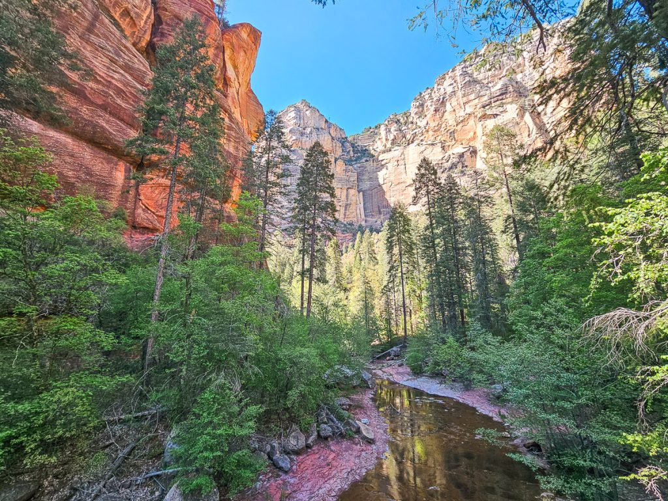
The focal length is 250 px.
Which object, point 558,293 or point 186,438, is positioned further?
point 558,293

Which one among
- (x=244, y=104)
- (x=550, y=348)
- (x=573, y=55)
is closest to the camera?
(x=573, y=55)

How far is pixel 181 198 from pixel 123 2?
1484cm

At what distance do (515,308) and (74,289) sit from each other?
20.4 metres

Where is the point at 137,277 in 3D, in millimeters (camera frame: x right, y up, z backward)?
(-7618, -1052, -9773)

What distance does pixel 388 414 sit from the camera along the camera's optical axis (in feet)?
40.8

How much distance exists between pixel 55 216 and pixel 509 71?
10.7 meters

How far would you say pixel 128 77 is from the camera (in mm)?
15125

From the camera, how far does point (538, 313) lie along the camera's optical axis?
670 cm

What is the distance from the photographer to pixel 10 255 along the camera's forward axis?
16.8 feet

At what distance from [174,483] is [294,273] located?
1389 inches

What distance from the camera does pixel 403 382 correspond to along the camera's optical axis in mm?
18938

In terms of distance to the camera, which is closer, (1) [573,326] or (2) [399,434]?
(1) [573,326]

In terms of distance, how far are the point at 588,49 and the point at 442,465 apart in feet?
35.8

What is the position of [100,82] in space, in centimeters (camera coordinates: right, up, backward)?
(-1253, 903, -1352)

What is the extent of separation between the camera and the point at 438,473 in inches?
290

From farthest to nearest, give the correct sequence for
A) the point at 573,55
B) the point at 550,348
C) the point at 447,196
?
the point at 447,196 > the point at 550,348 > the point at 573,55

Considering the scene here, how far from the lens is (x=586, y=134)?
5.72 m

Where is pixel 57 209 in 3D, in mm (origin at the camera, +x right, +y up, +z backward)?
(-6540, 981, -5953)

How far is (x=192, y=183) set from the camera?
1320 centimetres

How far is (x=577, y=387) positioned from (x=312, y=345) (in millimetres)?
8249

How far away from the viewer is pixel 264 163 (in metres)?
16.7

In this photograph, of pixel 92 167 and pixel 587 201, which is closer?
pixel 587 201
